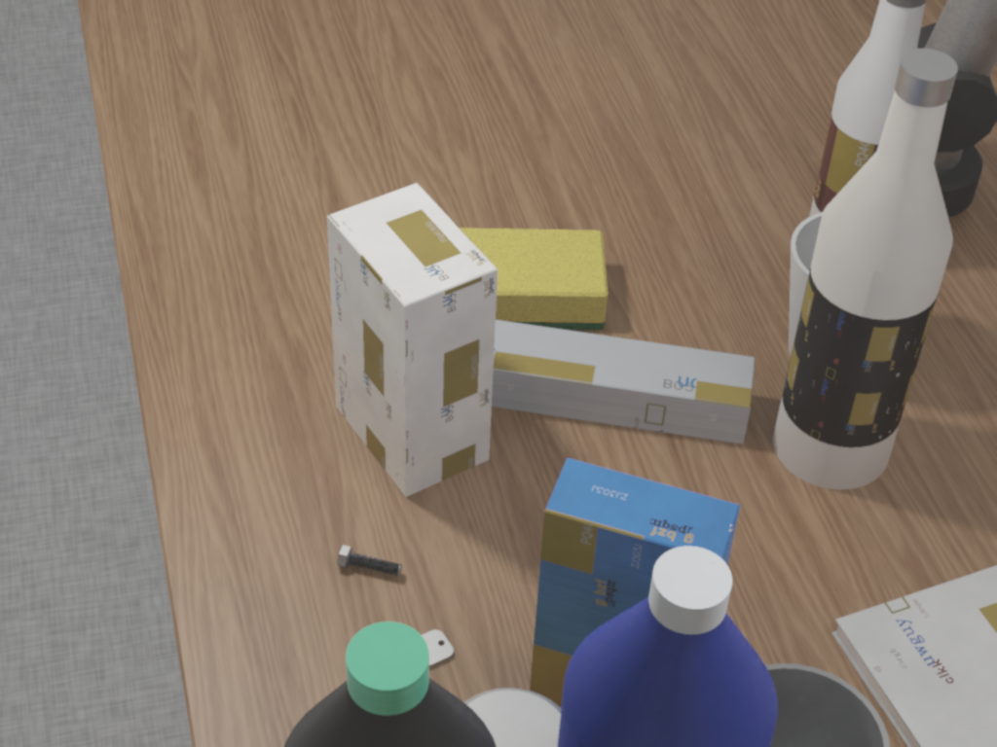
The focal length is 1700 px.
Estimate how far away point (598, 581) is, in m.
0.862
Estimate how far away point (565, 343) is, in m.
1.127
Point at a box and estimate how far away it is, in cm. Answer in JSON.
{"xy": [412, 336], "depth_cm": 97.8}
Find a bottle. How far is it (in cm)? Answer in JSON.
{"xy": [870, 293], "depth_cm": 97.4}
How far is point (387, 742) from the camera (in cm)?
62.2
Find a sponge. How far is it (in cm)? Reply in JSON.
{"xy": [547, 275], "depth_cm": 117.5}
